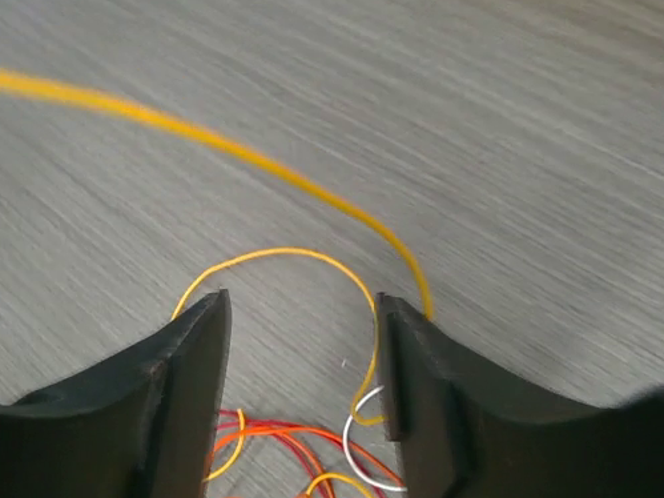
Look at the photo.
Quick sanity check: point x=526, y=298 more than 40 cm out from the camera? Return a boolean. false
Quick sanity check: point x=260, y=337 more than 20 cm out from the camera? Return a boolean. true
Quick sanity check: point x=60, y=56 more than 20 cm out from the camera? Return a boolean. true
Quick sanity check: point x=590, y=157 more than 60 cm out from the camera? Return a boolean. false
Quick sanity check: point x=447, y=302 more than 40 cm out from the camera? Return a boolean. false
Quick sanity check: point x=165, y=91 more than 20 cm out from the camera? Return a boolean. true
